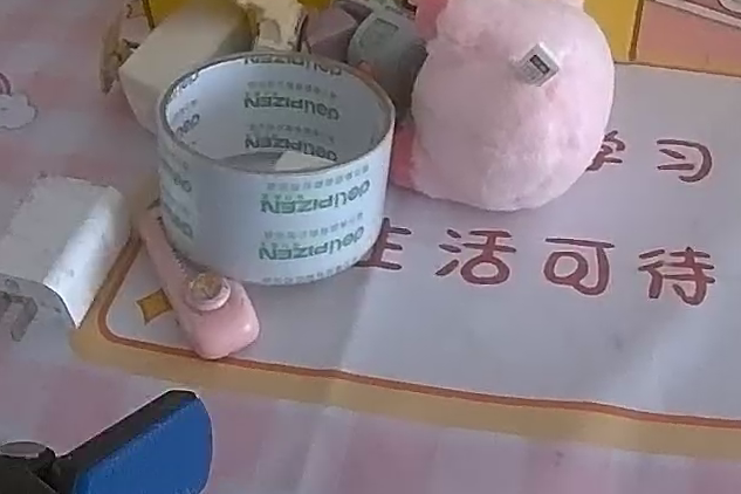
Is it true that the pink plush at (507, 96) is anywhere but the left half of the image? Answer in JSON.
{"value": "yes"}
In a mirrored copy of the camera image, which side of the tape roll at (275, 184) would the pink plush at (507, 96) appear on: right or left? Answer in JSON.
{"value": "left"}
